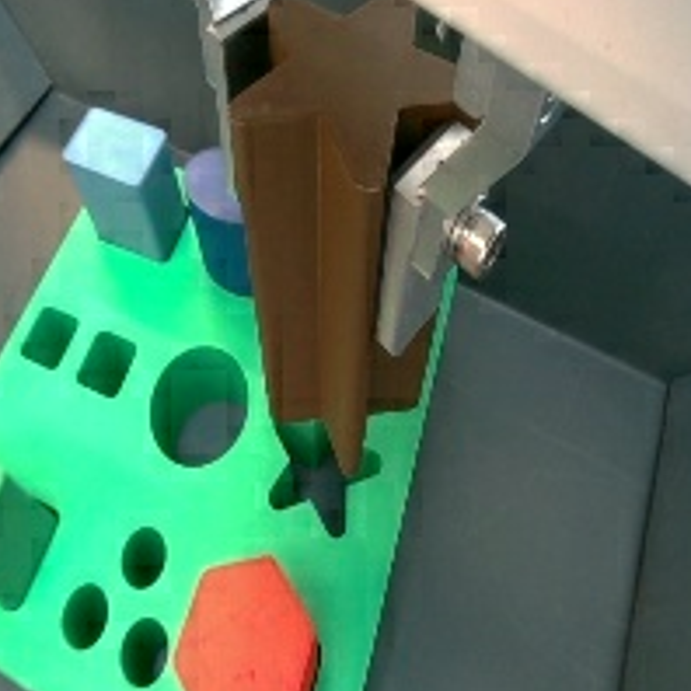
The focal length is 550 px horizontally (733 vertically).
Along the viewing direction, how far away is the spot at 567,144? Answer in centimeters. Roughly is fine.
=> 29 cm
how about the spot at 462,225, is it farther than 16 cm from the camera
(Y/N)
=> N
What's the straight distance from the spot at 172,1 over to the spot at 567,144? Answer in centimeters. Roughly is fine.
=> 25 cm
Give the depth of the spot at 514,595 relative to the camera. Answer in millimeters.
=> 298 mm
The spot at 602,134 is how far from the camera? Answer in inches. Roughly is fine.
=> 11 in
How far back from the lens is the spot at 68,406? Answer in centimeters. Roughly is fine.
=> 28 cm
